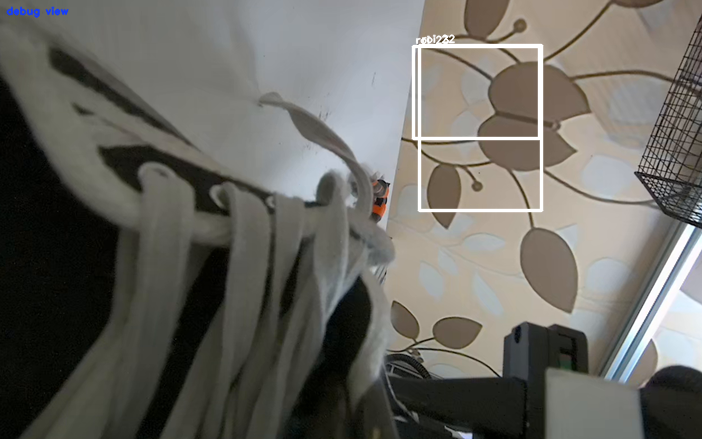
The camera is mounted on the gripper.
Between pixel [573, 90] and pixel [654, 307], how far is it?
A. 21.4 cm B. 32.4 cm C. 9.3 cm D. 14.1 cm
B
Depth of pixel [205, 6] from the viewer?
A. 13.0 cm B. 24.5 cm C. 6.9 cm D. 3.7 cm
A
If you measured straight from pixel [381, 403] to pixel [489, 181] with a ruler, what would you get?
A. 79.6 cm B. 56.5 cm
B
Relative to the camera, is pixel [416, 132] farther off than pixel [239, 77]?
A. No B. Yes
B
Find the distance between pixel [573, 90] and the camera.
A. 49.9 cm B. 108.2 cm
A
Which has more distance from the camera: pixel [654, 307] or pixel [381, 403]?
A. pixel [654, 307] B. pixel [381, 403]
A
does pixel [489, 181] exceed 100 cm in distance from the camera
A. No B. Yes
A
